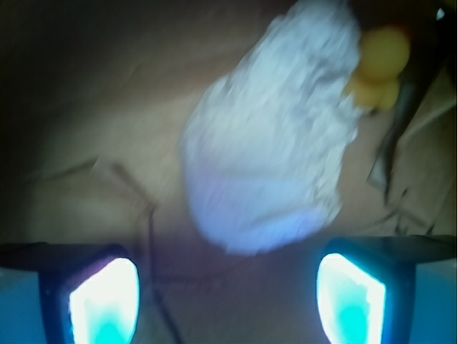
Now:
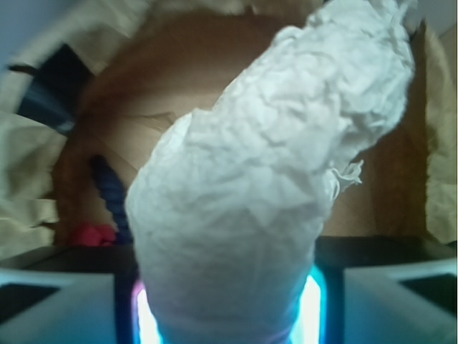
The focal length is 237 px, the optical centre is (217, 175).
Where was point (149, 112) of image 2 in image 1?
[56, 162]
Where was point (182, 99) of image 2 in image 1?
[120, 122]
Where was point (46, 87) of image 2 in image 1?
out of view
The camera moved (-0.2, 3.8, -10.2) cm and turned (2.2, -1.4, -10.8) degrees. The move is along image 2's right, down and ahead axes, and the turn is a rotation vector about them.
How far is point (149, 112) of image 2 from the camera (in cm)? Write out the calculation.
Same point in image 1: (56, 162)
Lens distortion: too large to triangulate
Depth by eye ≈ 19.0 cm
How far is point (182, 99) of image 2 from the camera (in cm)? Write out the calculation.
Same point in image 1: (120, 122)
Lens distortion: small
Without the rotation = (120, 122) rotated by (-2.2, 1.4, 10.8) degrees = (138, 116)
Parallax in x = 138 − 182 = -44 px
Pixels from centre = 138 − 217 = -79 px
Depth = (focal length × move right − pixels from centre × move ahead) ÷ parallax = (237 × (-0.2) − (-79) × (-10.2)) ÷ (-44) = (-47.4 − 805.8) ÷ (-44) = -853.2 ÷ (-44) = 19.4 cm
